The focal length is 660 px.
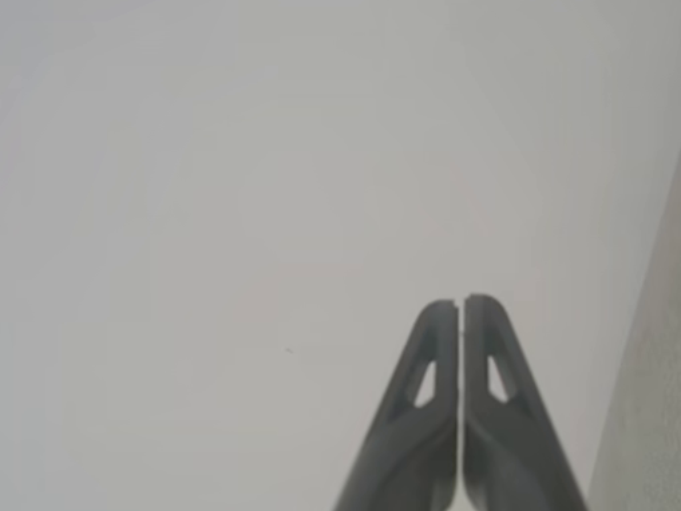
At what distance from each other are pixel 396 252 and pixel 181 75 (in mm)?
236

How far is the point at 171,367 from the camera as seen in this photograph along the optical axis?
69.9cm

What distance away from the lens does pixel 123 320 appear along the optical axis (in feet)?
2.196

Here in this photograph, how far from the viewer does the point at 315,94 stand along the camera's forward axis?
0.540 metres

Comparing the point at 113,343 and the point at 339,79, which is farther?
the point at 113,343

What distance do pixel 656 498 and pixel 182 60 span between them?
45.9 centimetres

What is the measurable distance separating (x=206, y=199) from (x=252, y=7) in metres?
0.173

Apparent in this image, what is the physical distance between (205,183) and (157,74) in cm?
9.9

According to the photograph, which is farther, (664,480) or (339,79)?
(339,79)

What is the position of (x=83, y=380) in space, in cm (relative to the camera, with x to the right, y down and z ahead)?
(-24.8, 12.0, 71.0)

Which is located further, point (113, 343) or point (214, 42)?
point (113, 343)

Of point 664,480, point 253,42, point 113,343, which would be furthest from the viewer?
point 113,343

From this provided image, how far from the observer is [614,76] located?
50.6 centimetres

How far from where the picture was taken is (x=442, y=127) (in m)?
0.543

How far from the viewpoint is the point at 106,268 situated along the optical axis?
0.639 m

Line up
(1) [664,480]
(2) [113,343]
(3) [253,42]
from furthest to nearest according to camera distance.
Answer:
(2) [113,343]
(3) [253,42]
(1) [664,480]

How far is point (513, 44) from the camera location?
50.1 cm

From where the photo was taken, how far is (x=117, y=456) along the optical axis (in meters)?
0.763

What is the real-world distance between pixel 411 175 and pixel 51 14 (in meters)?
0.302

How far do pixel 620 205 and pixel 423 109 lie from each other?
0.202m

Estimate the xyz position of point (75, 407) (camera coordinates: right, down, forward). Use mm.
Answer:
(-261, 150, 729)

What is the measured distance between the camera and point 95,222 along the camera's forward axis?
0.613 meters

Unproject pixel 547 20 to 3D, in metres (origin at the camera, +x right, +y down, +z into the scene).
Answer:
(0.162, -0.185, 0.490)
